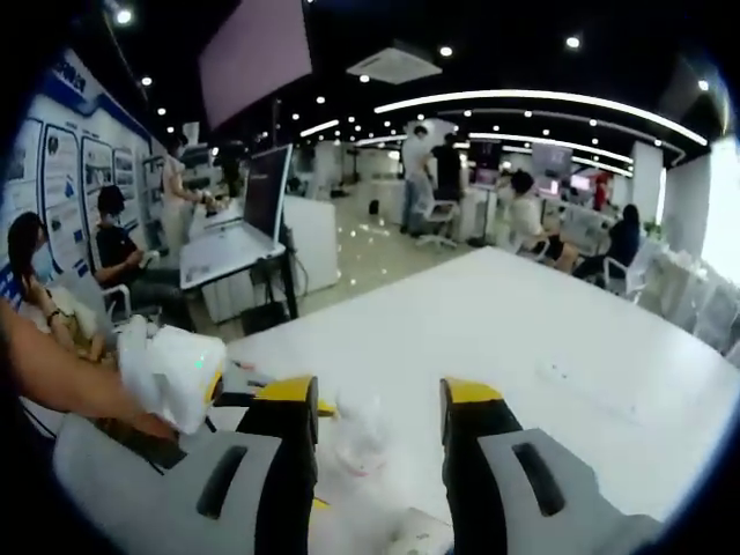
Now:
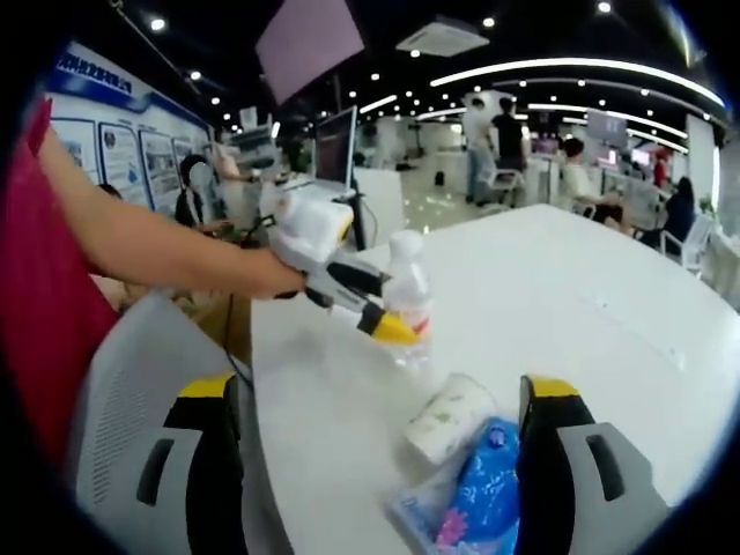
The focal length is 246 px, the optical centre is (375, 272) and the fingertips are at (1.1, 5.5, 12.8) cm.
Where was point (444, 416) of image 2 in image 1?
[412, 553]
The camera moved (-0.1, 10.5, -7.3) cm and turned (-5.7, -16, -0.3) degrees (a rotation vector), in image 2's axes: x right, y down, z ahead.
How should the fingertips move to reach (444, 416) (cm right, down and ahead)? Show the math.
Same point in image 1: (412, 553)
Lens distortion: too large to triangulate
Estimated depth ≈ 18.1 cm
Right of the camera ≈ 6.0 cm
Down from the camera ≈ 12.6 cm
From the fingertips = (right, down, depth) - fingertips = (6.0, 12.6, 18.1) - (1.1, 5.5, 12.8) = (4.9, 7.1, 5.3) cm
Would closing now pinch that exact spot? no
